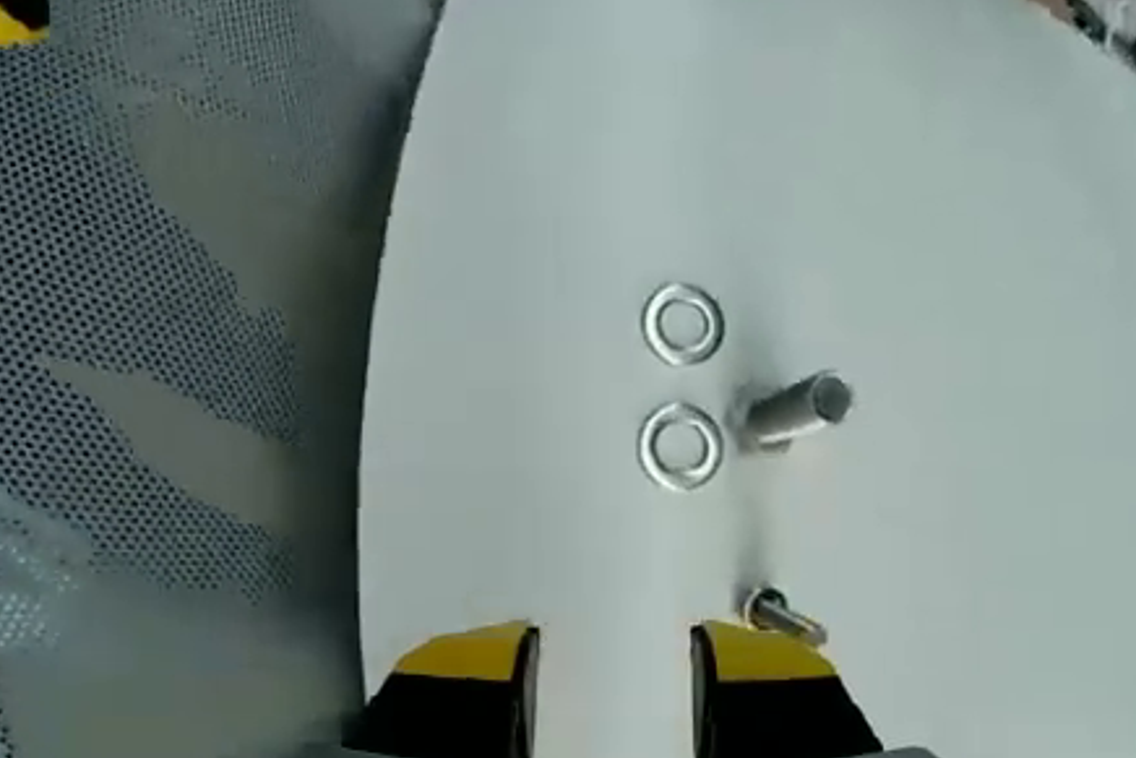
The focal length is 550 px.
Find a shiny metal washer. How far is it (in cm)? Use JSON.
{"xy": [681, 355], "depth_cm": 24.2}
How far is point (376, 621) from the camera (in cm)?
21.4
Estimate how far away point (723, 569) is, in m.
0.228
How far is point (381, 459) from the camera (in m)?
0.226
